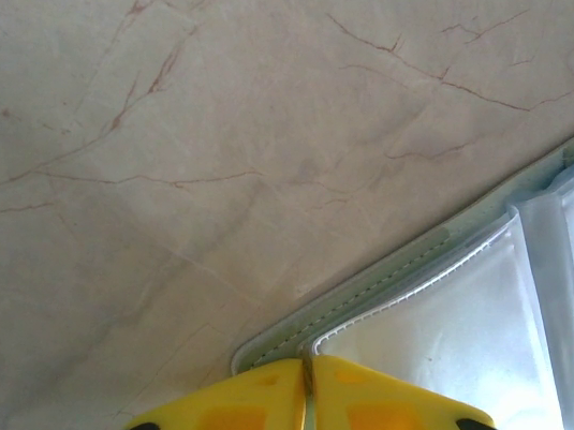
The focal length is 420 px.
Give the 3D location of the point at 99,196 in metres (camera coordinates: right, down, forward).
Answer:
(-0.032, -0.003, 0.072)

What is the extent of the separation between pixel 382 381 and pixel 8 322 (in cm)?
6.5

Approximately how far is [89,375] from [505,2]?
11.9 cm

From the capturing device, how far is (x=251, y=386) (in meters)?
0.075

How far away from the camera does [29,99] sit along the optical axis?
0.065m

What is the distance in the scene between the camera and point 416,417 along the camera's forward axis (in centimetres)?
6.6

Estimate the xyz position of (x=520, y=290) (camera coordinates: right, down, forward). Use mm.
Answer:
(64, 21, 113)

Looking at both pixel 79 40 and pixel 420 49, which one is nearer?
pixel 79 40

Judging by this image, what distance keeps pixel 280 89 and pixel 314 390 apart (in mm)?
57

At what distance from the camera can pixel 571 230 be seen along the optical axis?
112 millimetres

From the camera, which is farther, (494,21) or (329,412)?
(494,21)

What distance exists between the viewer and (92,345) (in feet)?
0.251

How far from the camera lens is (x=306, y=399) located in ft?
0.302

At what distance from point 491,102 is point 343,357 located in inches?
2.78

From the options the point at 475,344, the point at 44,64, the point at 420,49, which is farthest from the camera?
the point at 475,344

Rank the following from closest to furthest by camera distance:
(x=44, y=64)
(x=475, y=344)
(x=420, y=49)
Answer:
(x=44, y=64) < (x=420, y=49) < (x=475, y=344)

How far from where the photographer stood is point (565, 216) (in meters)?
0.109

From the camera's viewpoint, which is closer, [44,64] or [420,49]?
[44,64]

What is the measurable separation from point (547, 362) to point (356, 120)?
0.100 m

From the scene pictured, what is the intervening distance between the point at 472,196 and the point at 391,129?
0.103 ft

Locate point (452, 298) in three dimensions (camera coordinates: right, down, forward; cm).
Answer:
(4.1, 2.1, 10.3)

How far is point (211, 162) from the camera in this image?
0.078m

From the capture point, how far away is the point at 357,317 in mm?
94
